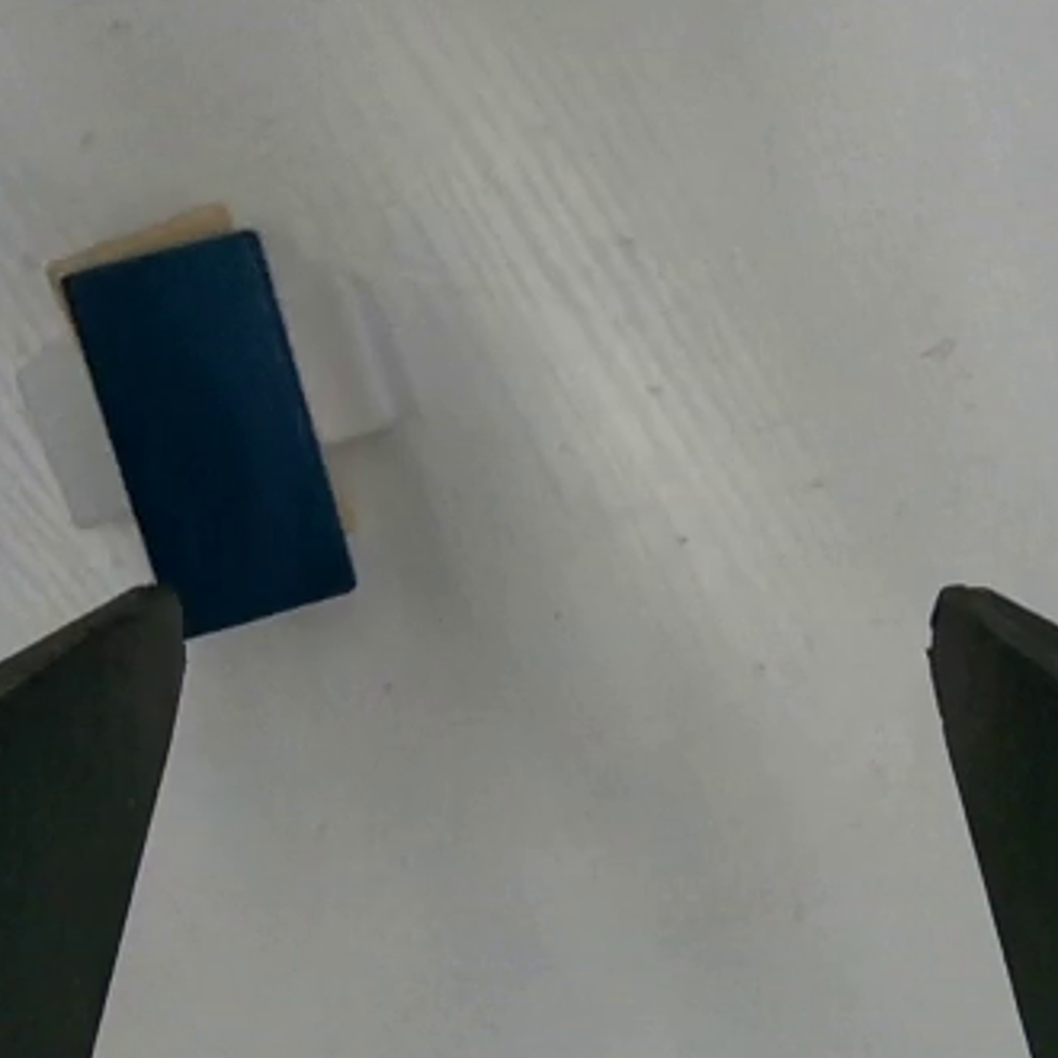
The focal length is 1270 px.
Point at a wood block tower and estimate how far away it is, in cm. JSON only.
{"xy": [206, 434], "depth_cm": 18.9}
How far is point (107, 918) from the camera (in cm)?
12.2
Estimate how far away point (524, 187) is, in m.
0.235
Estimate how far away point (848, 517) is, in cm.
26.3
